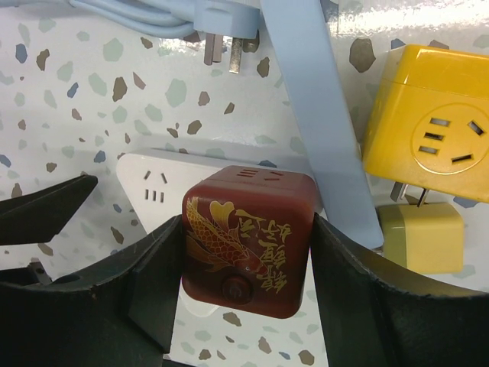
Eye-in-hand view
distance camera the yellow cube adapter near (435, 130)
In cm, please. Depth: 12.8 cm.
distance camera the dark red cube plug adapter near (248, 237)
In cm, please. Depth: 12.2 cm.
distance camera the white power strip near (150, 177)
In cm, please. Depth: 21.9 cm.
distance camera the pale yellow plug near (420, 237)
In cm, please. Depth: 18.0 cm.
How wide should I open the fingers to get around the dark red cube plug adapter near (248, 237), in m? The dark red cube plug adapter near (248, 237): about 0.054 m.
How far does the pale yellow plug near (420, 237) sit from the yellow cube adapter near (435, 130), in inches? That's roughly 3.1 in.
